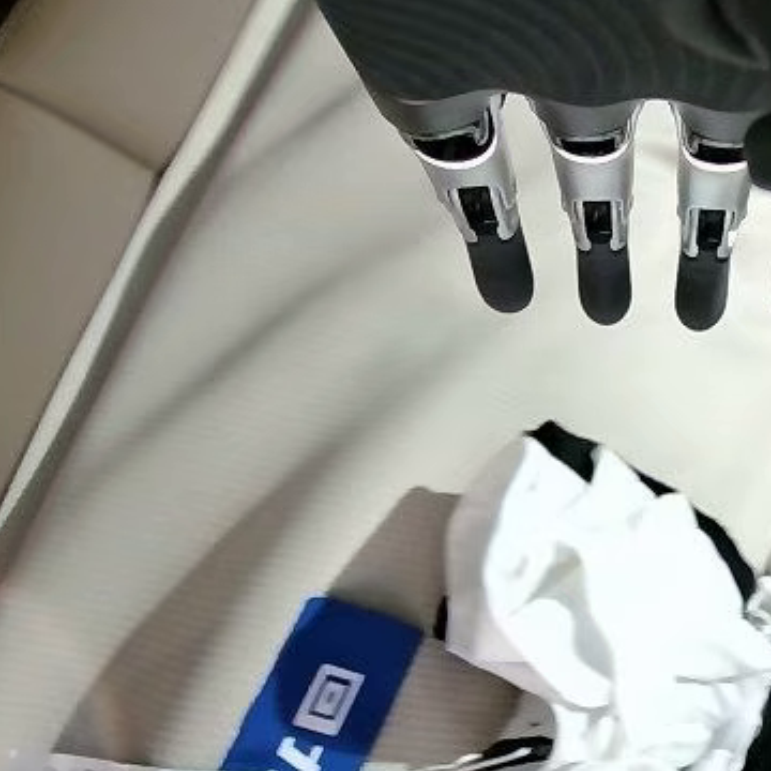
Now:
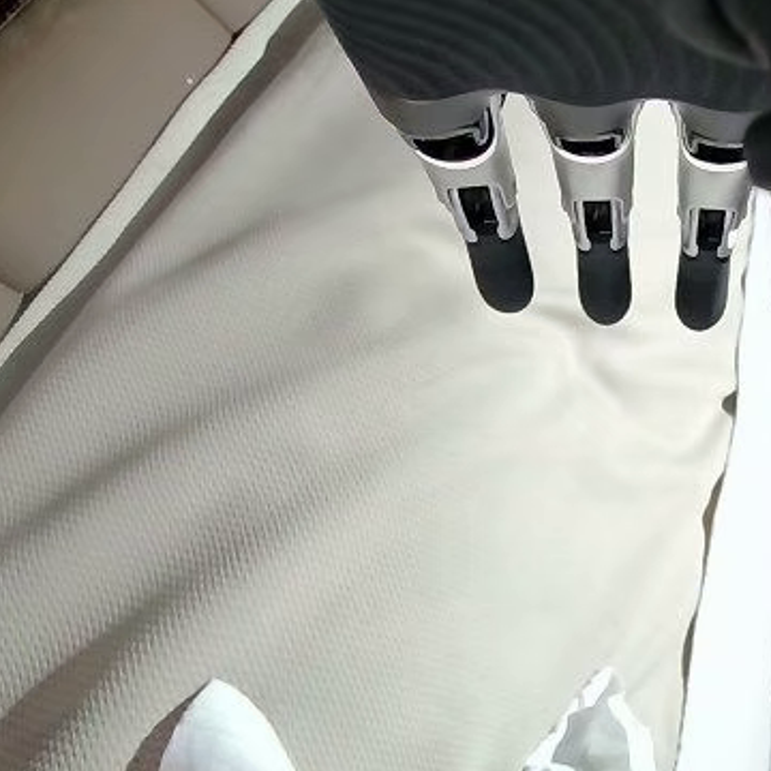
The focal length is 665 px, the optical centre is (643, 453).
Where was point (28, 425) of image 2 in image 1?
[185, 297]
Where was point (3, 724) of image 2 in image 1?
[208, 573]
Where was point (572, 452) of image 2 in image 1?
hidden
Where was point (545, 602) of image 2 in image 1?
[684, 464]
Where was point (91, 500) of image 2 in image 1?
[256, 363]
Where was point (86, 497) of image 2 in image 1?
[251, 361]
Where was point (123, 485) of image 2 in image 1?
[283, 348]
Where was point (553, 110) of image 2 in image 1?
on the gripper
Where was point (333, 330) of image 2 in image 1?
hidden
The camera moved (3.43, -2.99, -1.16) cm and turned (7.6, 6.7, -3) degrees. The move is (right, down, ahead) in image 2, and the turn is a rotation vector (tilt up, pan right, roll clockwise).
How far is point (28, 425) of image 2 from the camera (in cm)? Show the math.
Match in image 1: (185, 297)
Lens distortion: small
Without the rotation = (185, 297) rotated by (-7.6, -6.7, 3) degrees = (81, 351)
Disparity in y = 351 - 425 = -74 px
Pixels from centre = 351 - 453 = -102 px
Depth = (focal length × move down - pixels from centre × move ahead) / disparity = (665 × (-2.99) - (-102) × (-1.16)) / (-74) = (-1988.35 - 118.32) / (-74) = -2106.67 / (-74) = 28.5 cm
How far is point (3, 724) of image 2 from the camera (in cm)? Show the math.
Match in image 1: (208, 573)
Lens distortion: small
Without the rotation = (208, 573) rotated by (-7.6, -6.7, 3) degrees = (60, 654)
Disparity in y = 654 - 724 = -70 px
Pixels from centre = 654 - 453 = 201 px
Depth = (focal length × move down - pixels from centre × move ahead) / disparity = (665 × (-2.99) - 201 × (-1.16)) / (-70) = (-1988.35 - (-233.16)) / (-70) = -1755.19 / (-70) = 25.1 cm
